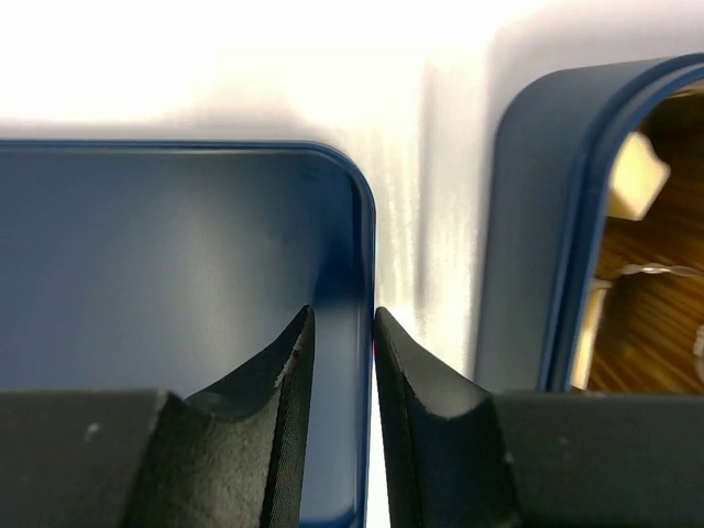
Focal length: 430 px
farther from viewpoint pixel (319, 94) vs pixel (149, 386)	Pixel (149, 386).
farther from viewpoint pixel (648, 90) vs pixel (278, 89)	Pixel (278, 89).
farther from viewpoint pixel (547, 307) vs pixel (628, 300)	Pixel (628, 300).
